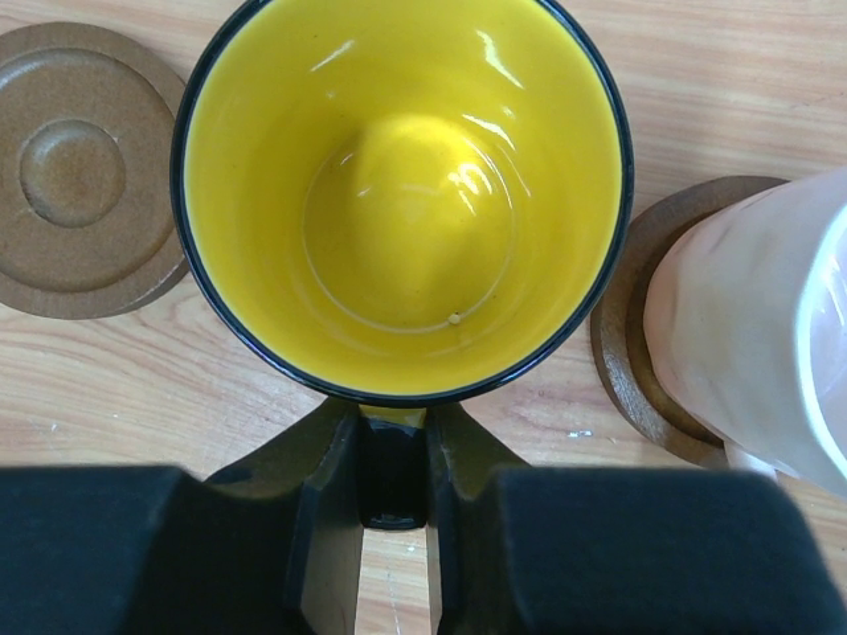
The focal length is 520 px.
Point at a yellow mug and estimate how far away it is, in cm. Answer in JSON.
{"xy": [401, 175], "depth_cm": 14.8}
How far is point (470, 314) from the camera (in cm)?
15.0
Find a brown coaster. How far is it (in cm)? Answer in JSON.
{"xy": [89, 99], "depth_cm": 19.1}
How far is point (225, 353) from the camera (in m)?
0.202
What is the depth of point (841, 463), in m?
0.102
